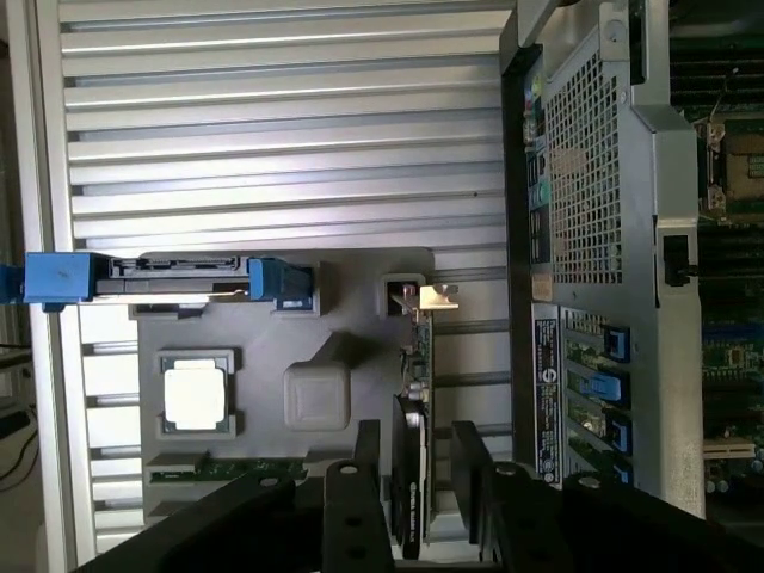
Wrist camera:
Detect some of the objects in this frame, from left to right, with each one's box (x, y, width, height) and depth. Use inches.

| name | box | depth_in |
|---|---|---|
| green RAM module | [150, 458, 157, 25] | 12.9 |
| metal computer case | [501, 1, 202, 514] | 8.6 |

